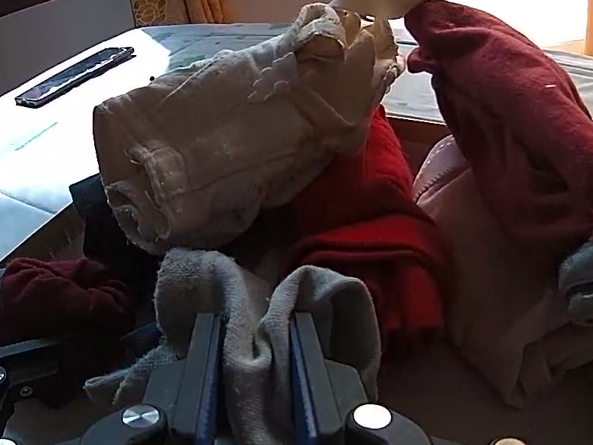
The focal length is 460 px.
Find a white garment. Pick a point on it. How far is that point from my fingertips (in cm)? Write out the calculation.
Where the fingertips would meet: pixel (253, 335), depth: about 12.9 cm
White garment: pixel (224, 139), depth: about 15.5 cm
Forward = object depth - fingertip depth = 15.5 - 12.9 = 2.6 cm
Right of the fingertips: about -0.9 cm
Down from the fingertips: about -6.0 cm
Distance = sqrt(forward^2 + right^2 + down^2) = sqrt(2.6^2 + (-0.9)^2 + (-6.0)^2) = 6.6 cm
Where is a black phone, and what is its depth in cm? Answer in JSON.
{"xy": [102, 60], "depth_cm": 56.1}
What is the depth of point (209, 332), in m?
0.105
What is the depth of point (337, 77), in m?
0.165
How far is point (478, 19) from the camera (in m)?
0.169
